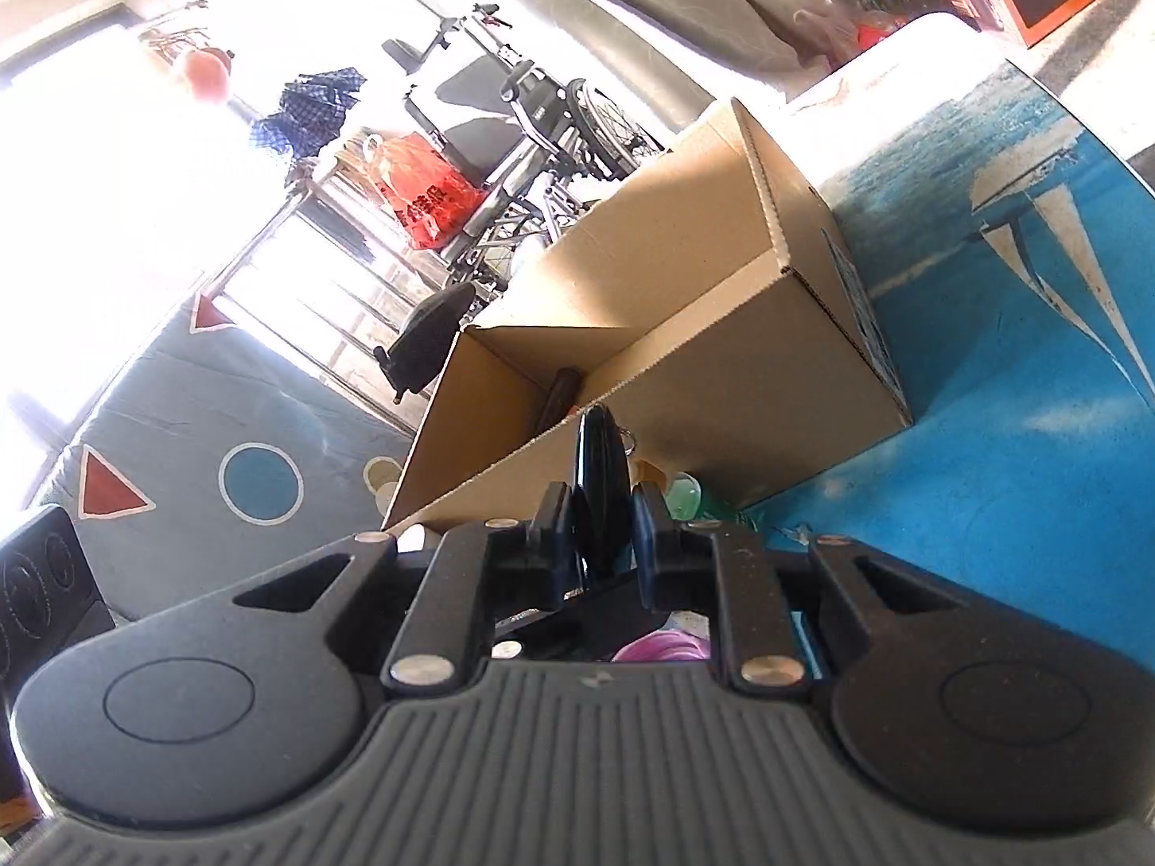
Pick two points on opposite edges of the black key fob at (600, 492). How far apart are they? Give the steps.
Actual size ~ 1.3 cm
Edges: (573, 494), (631, 490)
Apparent size = sqrt((631 - 573)**2 + (494 - 490)**2) = 58 px
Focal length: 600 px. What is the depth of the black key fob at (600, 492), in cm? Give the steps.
Distance from the camera = focal length * actual size / apparent size = 600 * 1.3 / 58 = 13.4 cm
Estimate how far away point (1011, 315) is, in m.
0.24
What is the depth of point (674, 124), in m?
1.36
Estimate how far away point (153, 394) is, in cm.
117.6
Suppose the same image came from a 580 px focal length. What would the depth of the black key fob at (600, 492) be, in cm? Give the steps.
Distance from the camera = focal length * actual size / apparent size = 580 * 1.3 / 58 = 13.0 cm
